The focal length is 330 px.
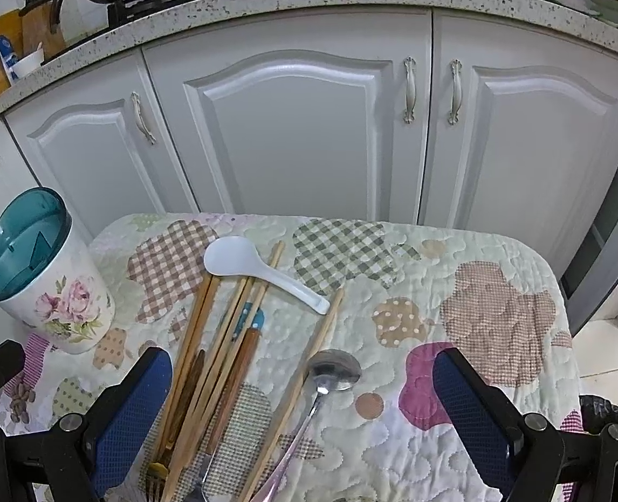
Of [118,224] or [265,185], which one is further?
[265,185]

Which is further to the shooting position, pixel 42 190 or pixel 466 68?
pixel 466 68

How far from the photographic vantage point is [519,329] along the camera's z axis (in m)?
0.246

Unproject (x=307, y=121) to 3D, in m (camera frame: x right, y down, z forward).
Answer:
(-0.002, -0.205, 0.500)

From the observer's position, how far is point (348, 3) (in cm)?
33.5

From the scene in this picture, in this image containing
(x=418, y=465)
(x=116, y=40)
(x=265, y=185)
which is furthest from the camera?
(x=265, y=185)

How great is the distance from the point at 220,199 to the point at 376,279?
0.433 m

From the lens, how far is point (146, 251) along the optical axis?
0.371 m

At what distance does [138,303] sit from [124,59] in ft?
1.331

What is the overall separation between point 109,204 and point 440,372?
2.556 ft

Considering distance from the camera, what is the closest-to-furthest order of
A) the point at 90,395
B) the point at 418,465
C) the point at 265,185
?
the point at 418,465 → the point at 90,395 → the point at 265,185

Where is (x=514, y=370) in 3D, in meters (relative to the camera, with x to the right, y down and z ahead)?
(0.170, 0.097, 0.222)

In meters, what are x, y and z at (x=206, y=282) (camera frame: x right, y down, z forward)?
(-0.102, 0.032, 0.320)

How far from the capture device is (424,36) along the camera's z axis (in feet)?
1.225

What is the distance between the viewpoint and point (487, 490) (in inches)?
6.37

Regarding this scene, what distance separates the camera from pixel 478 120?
1.493 feet

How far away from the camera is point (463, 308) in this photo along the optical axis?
0.272 metres

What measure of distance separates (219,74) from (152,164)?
240 mm

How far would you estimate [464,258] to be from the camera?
0.309 m

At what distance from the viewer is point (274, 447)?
209 mm

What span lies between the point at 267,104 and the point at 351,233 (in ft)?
0.889

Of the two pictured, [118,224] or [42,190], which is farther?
[118,224]

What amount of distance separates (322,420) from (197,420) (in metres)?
0.097
